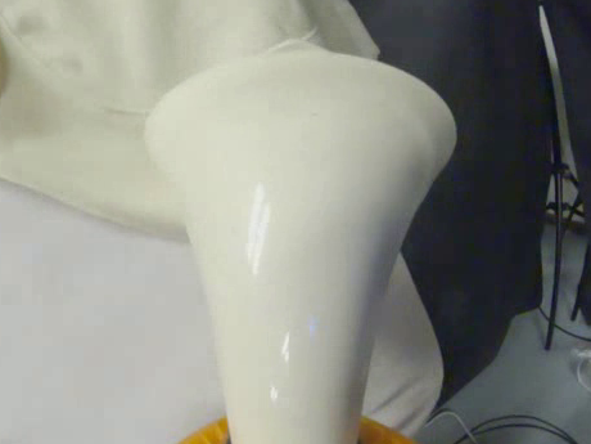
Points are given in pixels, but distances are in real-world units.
range pixel (16, 353) to pixel (580, 72) ... 91.0 centimetres
white form position in the image ... (71, 336)
